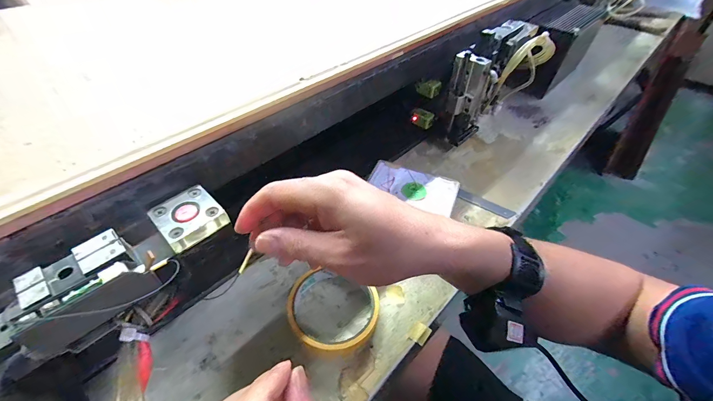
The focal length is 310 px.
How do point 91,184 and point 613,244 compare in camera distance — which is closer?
point 91,184

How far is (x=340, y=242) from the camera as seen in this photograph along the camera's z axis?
205 millimetres

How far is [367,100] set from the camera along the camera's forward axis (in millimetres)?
348

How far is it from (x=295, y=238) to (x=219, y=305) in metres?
0.17

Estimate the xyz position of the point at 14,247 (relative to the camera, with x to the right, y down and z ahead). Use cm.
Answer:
(-20.3, 2.8, 18.7)

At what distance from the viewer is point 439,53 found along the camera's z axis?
41.7cm

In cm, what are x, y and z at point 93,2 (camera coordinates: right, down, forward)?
(-40.3, -30.2, 48.0)

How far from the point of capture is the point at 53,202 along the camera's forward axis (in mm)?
194

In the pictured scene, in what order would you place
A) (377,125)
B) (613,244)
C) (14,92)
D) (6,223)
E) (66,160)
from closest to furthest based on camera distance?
(6,223) < (66,160) < (14,92) < (377,125) < (613,244)

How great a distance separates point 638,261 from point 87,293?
5.443 feet

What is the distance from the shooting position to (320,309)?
0.33m

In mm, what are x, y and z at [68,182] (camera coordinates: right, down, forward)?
(-184, -11, 200)

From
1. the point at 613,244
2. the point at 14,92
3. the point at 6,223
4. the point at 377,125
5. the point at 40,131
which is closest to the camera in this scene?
the point at 6,223

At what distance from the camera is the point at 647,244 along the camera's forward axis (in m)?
1.18

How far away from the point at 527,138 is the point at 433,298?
350mm

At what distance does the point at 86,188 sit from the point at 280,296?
0.640 ft

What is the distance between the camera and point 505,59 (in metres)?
0.42

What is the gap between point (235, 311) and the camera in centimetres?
32.6

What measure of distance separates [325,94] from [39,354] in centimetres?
26.8

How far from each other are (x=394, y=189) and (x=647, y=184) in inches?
61.34

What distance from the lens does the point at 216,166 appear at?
10.07 inches

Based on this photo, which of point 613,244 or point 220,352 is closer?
point 220,352
